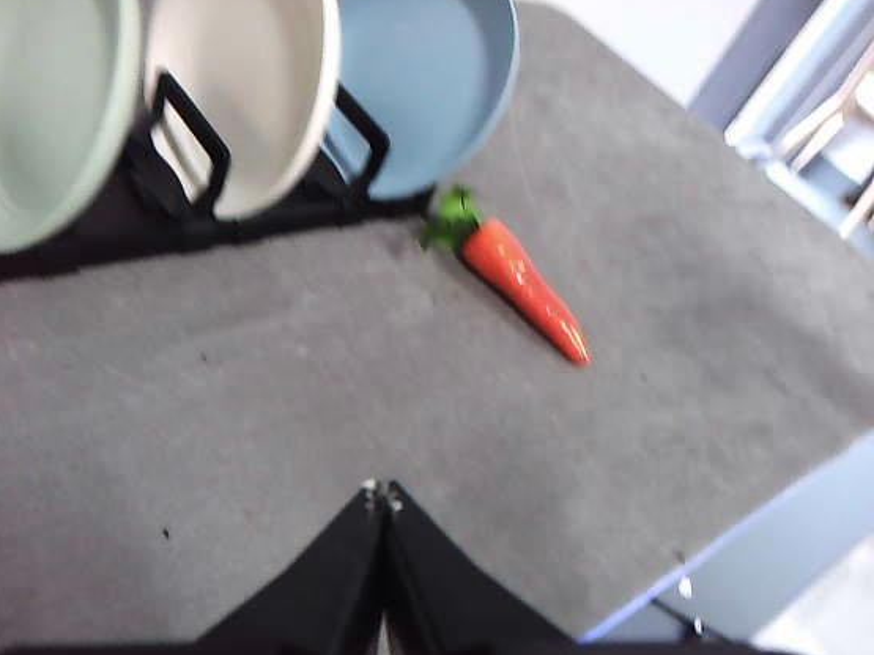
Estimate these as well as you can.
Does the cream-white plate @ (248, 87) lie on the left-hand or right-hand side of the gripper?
left
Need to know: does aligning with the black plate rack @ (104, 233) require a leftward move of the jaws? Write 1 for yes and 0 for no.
1
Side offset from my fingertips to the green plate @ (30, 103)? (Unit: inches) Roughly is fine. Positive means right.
-8
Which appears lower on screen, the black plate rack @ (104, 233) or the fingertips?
the fingertips
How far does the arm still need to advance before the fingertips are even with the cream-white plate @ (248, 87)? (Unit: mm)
420
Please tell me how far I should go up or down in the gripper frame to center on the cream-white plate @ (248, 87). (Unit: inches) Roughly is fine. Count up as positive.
3
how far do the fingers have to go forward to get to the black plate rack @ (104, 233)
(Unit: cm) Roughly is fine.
35
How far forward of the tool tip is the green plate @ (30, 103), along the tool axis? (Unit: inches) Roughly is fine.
14
